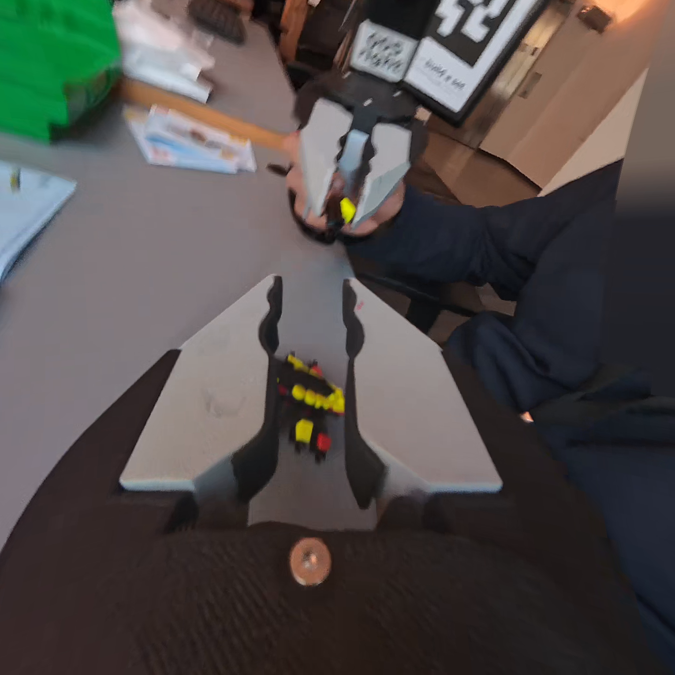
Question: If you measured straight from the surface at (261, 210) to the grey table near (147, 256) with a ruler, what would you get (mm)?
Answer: 156 millimeters

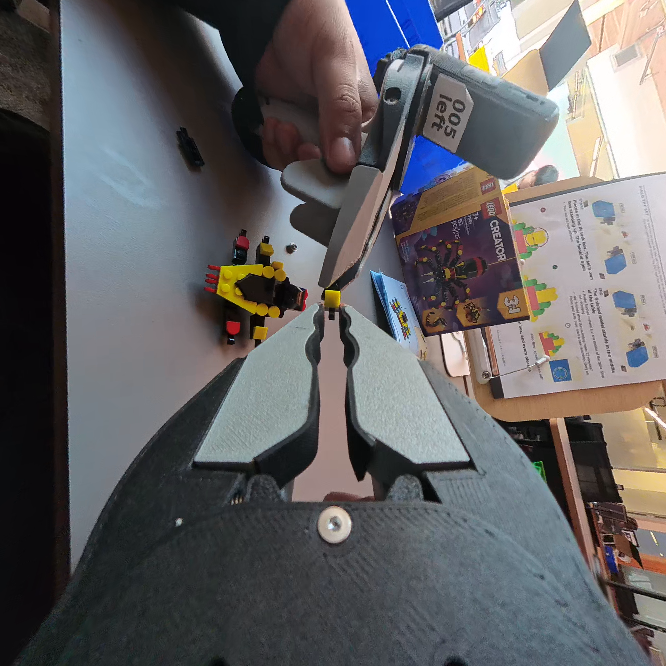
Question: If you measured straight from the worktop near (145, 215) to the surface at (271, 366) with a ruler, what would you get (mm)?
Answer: 128 millimeters

